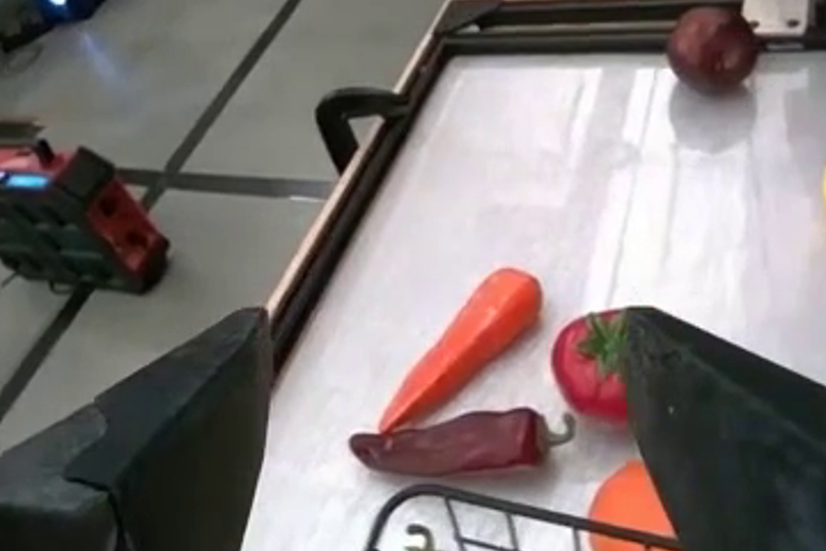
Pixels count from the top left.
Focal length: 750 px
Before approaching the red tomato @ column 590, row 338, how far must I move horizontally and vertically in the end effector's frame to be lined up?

It's 4.4 inches to the right and 6.2 inches down in the gripper's frame.

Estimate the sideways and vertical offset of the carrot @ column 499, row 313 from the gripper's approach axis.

To center the carrot @ column 499, row 313 on the tool axis, the gripper moves 2.8 inches to the right and 6.9 inches down.

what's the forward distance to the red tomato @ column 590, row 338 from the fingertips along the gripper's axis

11.1 inches in the pointing direction.

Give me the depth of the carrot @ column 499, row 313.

I'd say 19.6 inches.

